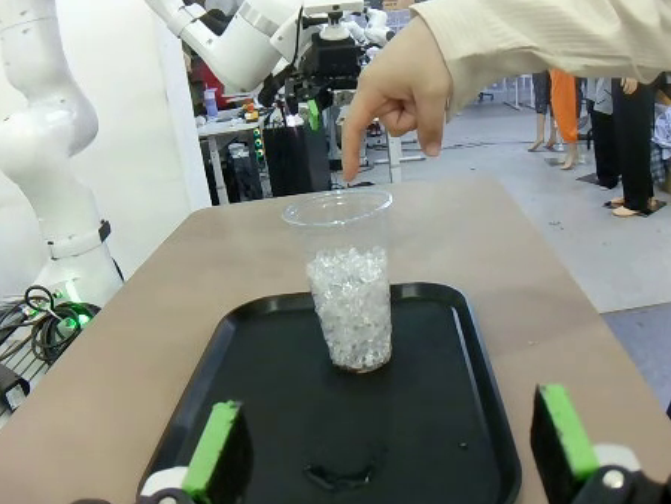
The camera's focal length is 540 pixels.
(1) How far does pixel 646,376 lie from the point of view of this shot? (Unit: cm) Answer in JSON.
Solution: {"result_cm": 171.0}
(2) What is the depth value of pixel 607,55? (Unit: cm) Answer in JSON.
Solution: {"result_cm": 38.8}
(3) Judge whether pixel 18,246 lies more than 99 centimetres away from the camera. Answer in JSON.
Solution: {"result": true}
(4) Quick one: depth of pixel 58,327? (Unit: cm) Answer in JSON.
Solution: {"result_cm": 82.8}
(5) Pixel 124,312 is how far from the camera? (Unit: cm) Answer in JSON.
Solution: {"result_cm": 65.2}
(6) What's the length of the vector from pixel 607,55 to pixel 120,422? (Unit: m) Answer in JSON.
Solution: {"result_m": 0.515}
